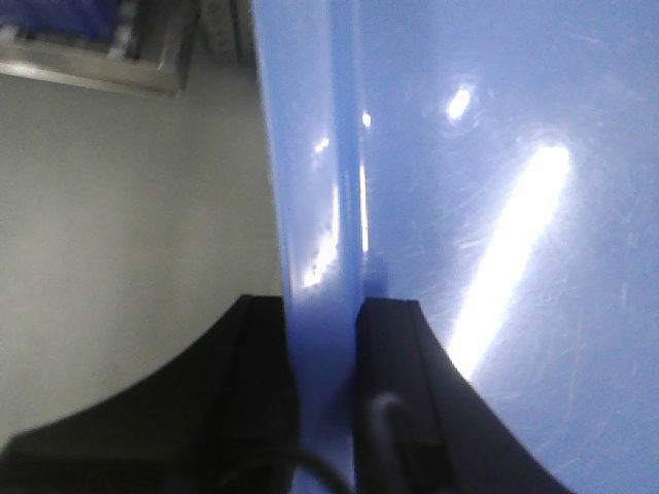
| the surface at (122, 295) depth (from camera) | 1.06 m |
| lens-to-surface at (104, 282) distance | 1.06 m |
| depth reading for the surface at (200, 231) | 1.11 m |
| the surface at (207, 188) depth value | 1.11 m |
| line length the surface at (104, 282) to the surface at (327, 149) | 1.07 m |
| estimated depth of the surface at (23, 307) | 1.07 m |
